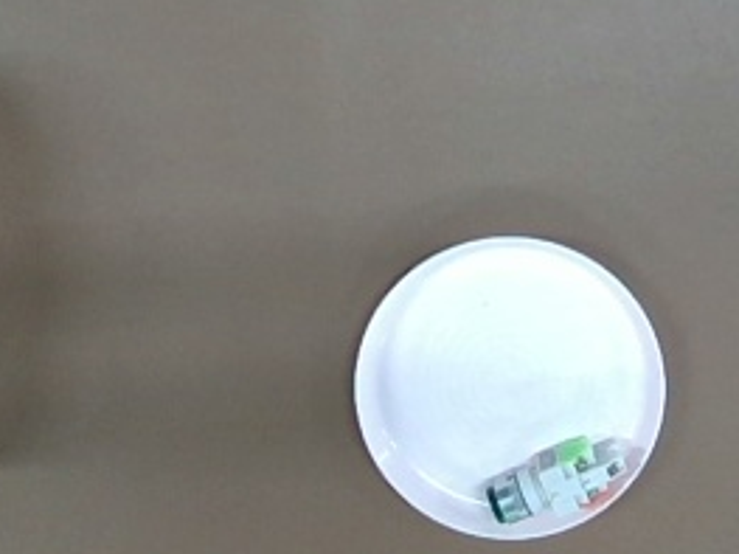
(1) Teleop here, how wide is the plate located at (509,350) so I can set the jaws, in meters? Round it. Digits only.
Solution: 0.18
